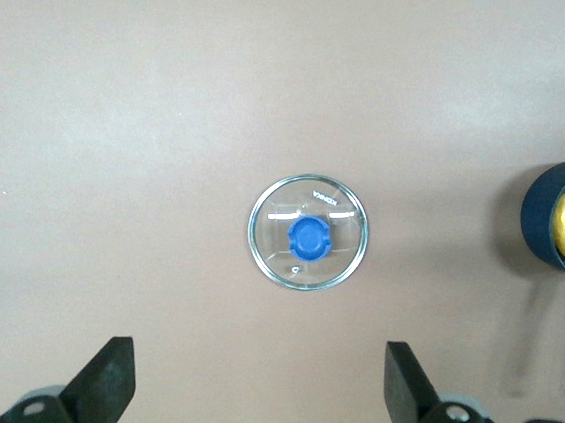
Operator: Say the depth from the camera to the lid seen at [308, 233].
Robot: approx. 57.2 centimetres
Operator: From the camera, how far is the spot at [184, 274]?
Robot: approx. 63.8 centimetres
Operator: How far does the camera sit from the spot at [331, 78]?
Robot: approx. 59.7 centimetres
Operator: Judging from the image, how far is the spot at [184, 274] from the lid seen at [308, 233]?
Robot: approx. 20.3 centimetres
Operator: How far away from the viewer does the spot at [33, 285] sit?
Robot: approx. 64.5 centimetres
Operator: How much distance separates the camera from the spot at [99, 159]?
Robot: approx. 61.8 centimetres
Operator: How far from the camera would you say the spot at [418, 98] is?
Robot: approx. 59.7 centimetres
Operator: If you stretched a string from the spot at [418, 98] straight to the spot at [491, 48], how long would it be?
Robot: approx. 12.2 centimetres
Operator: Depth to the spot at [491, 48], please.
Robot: approx. 58.6 centimetres
